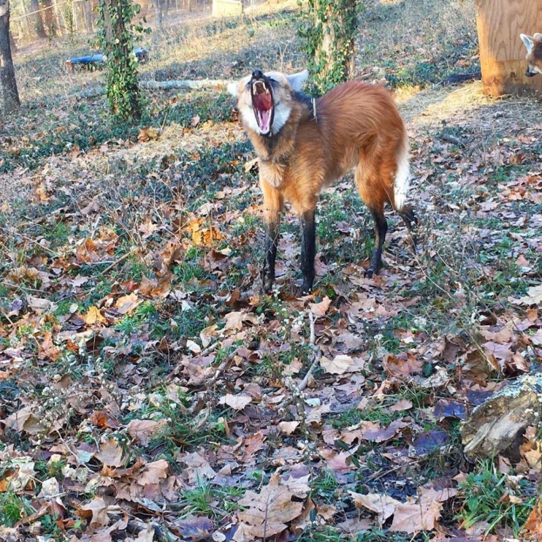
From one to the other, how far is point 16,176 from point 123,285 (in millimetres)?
4159

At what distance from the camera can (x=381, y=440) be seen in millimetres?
2592

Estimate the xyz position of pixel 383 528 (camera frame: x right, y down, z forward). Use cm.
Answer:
(40, 91, 215)

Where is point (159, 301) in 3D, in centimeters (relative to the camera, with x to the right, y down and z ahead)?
(-77, 21, 422)

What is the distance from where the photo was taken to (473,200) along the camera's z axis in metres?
5.17

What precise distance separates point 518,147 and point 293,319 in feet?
12.9

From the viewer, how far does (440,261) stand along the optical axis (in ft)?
13.0

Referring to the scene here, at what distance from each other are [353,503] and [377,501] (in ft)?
0.28

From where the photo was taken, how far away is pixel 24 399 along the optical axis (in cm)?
327

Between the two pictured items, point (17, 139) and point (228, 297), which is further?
point (17, 139)

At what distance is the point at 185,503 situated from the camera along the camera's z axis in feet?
7.98

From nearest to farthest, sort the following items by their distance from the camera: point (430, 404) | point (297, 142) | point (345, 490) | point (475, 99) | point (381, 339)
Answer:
point (345, 490) < point (430, 404) < point (381, 339) < point (297, 142) < point (475, 99)

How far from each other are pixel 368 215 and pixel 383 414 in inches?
106

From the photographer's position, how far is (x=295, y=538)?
2174mm

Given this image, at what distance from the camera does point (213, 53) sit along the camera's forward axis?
15352mm

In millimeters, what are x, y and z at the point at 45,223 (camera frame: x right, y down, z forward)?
(-2269, -474, 6125)

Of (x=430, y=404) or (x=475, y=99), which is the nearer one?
(x=430, y=404)

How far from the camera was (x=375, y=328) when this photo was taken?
11.8ft

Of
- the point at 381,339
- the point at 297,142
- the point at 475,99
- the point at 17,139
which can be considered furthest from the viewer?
the point at 17,139

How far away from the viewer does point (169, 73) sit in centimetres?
1354

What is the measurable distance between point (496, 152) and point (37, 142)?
6.88 meters

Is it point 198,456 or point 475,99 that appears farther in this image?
point 475,99

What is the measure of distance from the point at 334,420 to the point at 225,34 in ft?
56.6
